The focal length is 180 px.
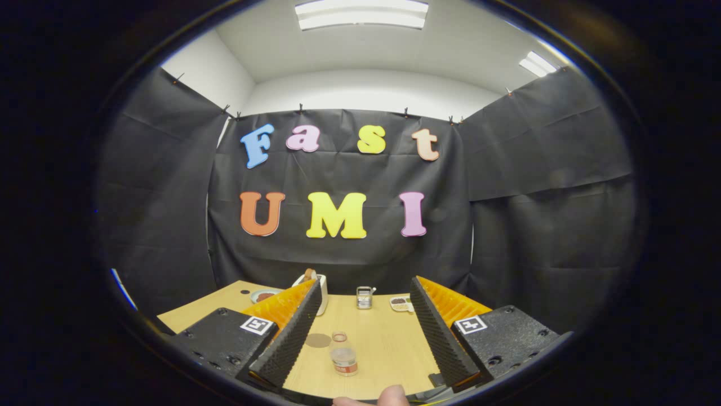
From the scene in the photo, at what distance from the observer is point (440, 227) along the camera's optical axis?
106.7cm

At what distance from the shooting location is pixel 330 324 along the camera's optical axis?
0.58m

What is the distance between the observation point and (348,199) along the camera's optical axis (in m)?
1.08

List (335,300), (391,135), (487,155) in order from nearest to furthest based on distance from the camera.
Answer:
(335,300), (487,155), (391,135)

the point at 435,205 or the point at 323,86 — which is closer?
the point at 435,205

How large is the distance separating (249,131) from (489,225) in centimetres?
188.1

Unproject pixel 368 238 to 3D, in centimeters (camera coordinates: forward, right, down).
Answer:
(103.0, 1.4, 18.5)

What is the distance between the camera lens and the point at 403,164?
44.77 inches

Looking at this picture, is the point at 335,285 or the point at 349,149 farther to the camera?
the point at 349,149

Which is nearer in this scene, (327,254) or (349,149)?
(327,254)

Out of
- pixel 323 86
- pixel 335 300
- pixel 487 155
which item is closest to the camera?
pixel 335 300

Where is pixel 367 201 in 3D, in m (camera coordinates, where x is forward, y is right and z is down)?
(1.082, 0.008, -0.061)

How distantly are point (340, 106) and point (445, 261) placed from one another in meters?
1.52

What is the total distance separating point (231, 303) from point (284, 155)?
1.08 metres

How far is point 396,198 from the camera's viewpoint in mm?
1085

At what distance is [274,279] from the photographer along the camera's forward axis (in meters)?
0.96

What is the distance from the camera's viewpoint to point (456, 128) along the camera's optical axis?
1.19 metres

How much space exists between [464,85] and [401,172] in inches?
66.34

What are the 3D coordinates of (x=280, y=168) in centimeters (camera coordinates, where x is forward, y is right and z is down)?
(110.4, -56.9, -31.7)

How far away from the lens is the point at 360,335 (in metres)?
0.51

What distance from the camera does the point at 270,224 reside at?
1.03m

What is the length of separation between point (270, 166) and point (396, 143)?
883 millimetres

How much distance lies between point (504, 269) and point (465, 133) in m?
1.10
